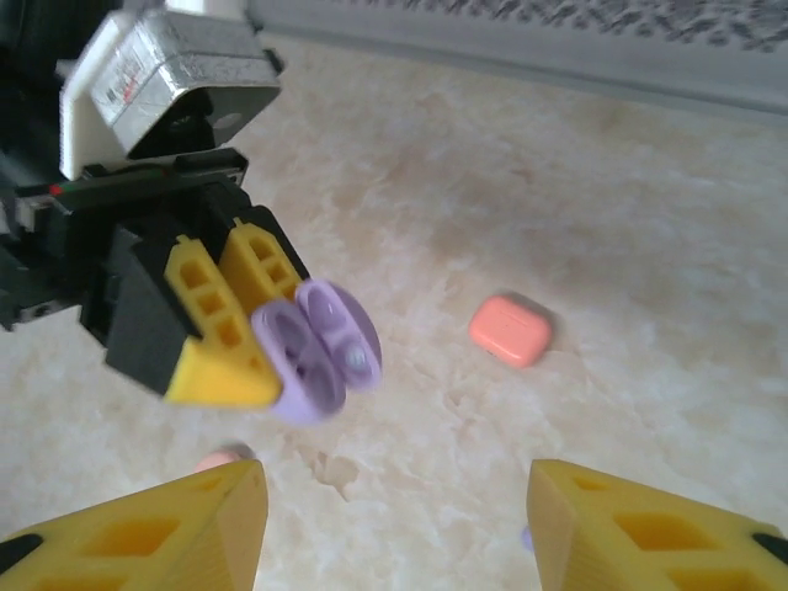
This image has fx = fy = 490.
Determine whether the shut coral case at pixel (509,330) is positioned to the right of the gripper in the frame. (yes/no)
Yes.

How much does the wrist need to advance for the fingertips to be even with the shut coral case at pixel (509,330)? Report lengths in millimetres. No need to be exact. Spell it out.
Two hundred fifty-one millimetres.

